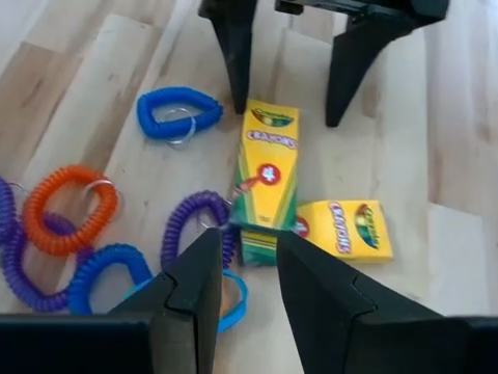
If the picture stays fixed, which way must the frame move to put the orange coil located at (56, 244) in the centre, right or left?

left

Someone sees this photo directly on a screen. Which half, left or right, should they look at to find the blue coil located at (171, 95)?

left

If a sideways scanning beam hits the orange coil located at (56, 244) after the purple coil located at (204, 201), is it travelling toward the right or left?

left

